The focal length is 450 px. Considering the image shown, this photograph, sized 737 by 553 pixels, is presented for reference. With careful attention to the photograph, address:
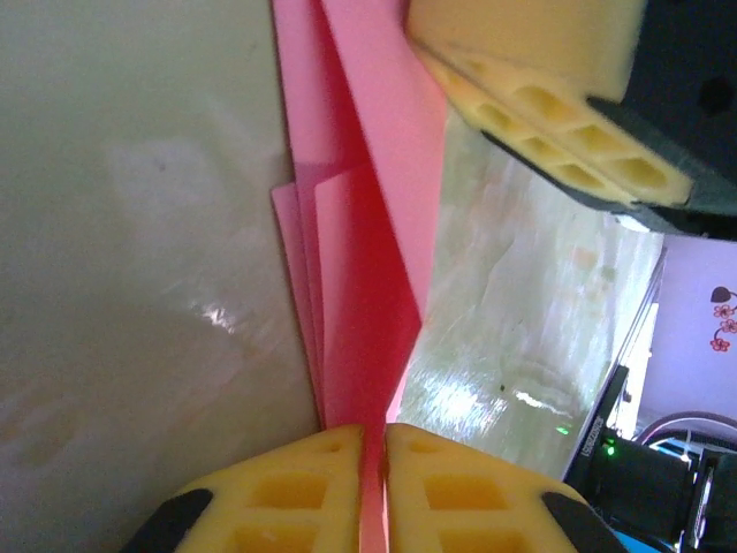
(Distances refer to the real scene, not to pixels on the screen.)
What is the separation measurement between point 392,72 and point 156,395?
0.068m

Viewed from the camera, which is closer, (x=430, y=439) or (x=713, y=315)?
(x=430, y=439)

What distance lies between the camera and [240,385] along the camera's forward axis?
0.239ft

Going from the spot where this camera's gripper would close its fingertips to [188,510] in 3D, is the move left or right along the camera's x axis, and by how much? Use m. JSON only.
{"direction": "left", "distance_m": 0.025}

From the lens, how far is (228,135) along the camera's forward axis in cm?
6.2

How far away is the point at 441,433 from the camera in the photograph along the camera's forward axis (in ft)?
0.456

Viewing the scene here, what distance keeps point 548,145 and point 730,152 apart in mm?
34

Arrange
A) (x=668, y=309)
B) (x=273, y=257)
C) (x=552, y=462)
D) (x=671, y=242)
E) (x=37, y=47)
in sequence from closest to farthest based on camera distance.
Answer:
(x=37, y=47)
(x=273, y=257)
(x=552, y=462)
(x=671, y=242)
(x=668, y=309)

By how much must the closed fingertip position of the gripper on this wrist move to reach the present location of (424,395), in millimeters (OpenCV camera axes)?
(14, 3, 29)

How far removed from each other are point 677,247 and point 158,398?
63.6 cm

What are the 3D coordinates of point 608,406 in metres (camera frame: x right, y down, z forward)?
(0.205, 0.111, 0.384)

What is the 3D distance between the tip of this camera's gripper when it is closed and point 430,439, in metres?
0.017

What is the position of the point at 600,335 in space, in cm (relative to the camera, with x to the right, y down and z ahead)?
(16.4, 4.2, 31.9)

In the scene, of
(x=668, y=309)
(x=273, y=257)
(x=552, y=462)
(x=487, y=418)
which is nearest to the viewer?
(x=273, y=257)

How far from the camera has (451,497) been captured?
7.2cm

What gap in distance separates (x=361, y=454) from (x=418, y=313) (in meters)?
0.040

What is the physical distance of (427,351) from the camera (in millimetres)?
121

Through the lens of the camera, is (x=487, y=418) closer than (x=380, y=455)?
No

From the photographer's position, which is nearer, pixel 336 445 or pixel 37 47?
pixel 37 47

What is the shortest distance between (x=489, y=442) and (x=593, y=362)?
0.598 ft

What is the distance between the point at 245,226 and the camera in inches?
2.66

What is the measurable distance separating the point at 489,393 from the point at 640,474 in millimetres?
254

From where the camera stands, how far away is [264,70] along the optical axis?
64 millimetres

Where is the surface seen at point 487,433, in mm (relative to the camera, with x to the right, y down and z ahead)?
(46, 61, 173)

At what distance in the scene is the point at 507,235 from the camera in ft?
0.481

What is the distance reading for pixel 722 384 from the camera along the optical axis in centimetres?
59.0

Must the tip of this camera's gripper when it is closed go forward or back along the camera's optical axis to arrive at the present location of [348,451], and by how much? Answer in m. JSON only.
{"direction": "back", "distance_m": 0.018}
